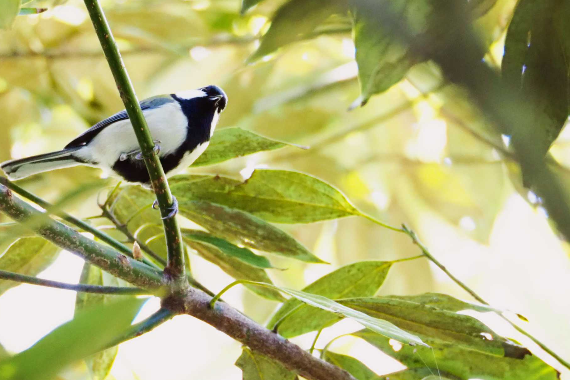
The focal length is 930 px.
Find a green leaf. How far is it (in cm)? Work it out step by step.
Pixel: (470, 362)
Edge pixels: (355, 335), (558, 379)
Size in pixels = √((558 − 355)² + (379 − 335)²) = 208 px
True size ≈ 10.9 cm
Depth = focal length × true size / size in pixels = 930 × 10.9 / 208 = 48.7 cm
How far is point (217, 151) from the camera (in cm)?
49.3
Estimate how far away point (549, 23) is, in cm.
42.2
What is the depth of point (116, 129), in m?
0.668
